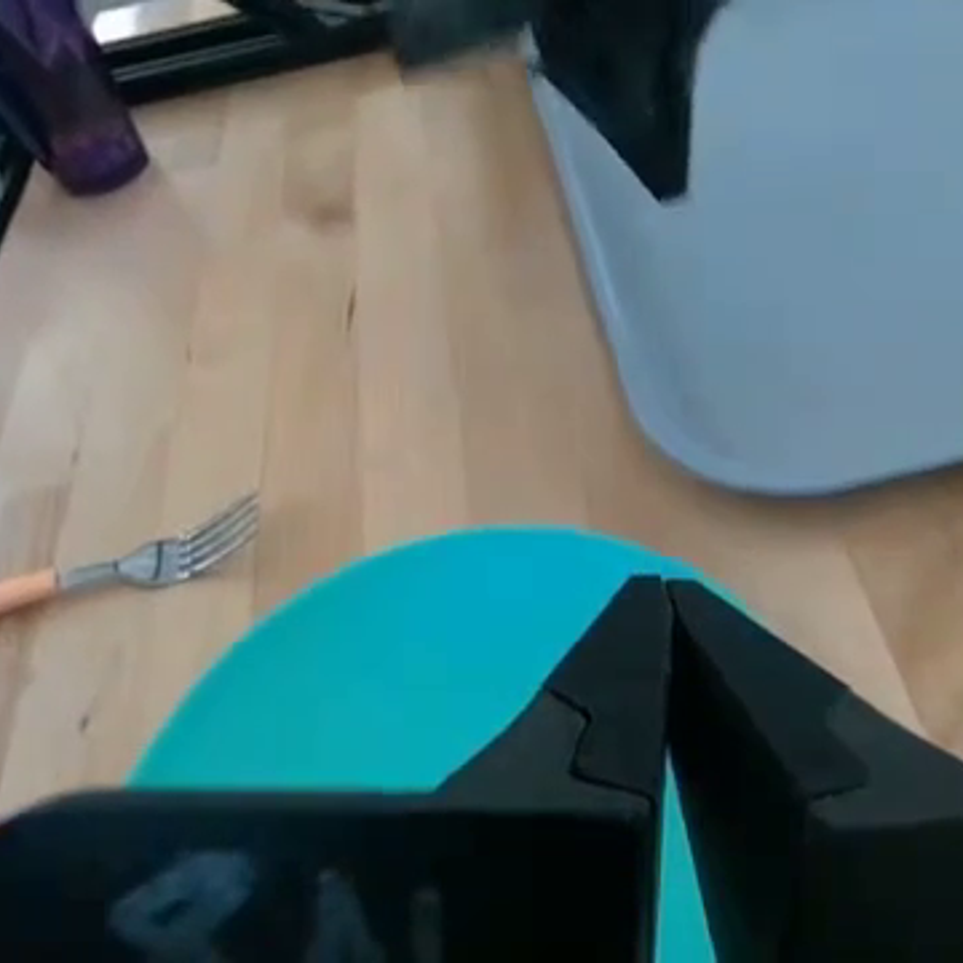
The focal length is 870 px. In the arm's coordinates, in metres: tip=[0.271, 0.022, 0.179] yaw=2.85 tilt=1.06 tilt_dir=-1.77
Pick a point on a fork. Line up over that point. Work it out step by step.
Fork: at (9, 597)
Going straight down, the gripper lands at: (713, 958)
Offset right in the picture ≈ -0.281 m
Offset up in the picture ≈ 0.139 m
Picture right, in the arm's axes = (cos(yaw), sin(yaw)) = (cos(2.85), sin(2.85)) = (-0.958, 0.287)
Picture up, in the arm's axes = (-sin(yaw), cos(yaw)) = (-0.287, -0.958)
Move = offset right × picture right + offset up × picture up = -0.281 × (-0.958, 0.287) + 0.139 × (-0.287, -0.958) = (0.229, -0.214) m
New position = tip + move = (0.271, 0.022) + (0.229, -0.214) = (0.500, -0.192) m
Distance to move = √(0.229² + (-0.214)²) = 0.313 m
Lined up before moving (within 0.02 m)? 0.313 ≥ 0.02, so no
